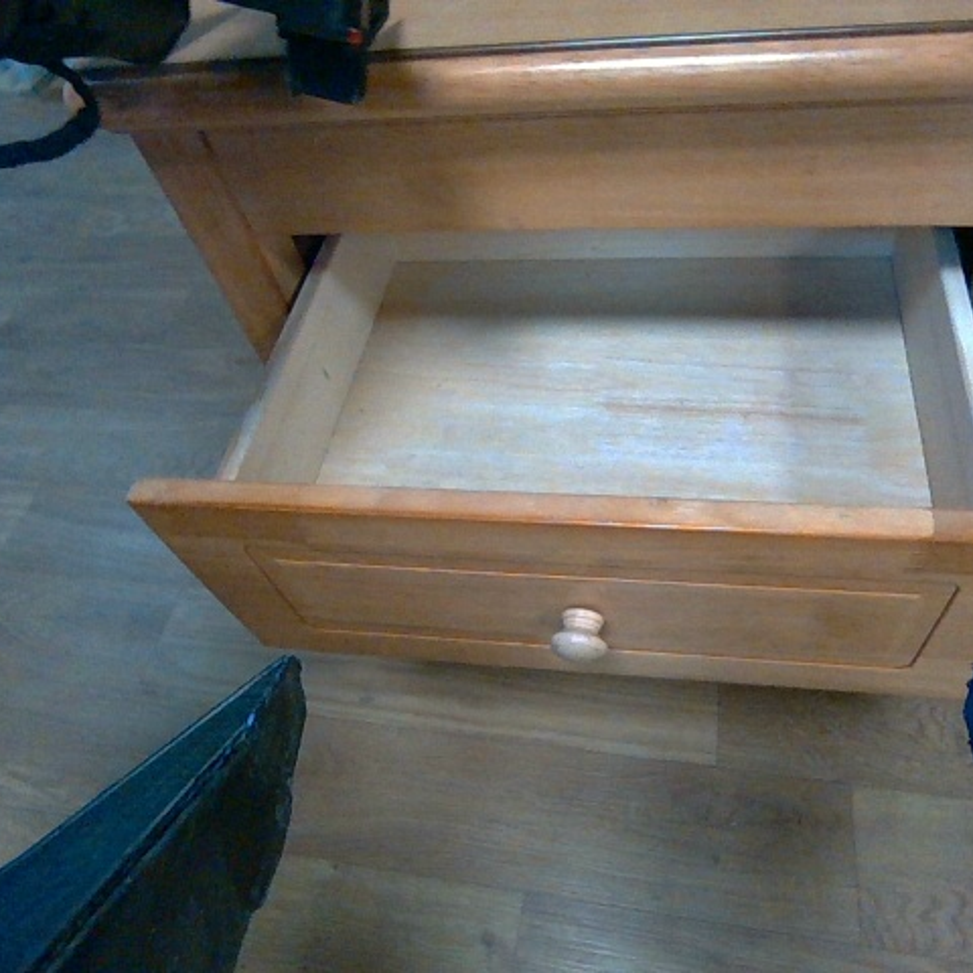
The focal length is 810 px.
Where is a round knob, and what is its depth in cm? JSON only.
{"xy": [576, 643], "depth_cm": 33.8}
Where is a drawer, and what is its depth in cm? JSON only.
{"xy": [716, 444], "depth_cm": 43.9}
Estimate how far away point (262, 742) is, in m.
0.09
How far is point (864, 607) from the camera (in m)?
0.32
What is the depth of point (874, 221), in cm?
36.5
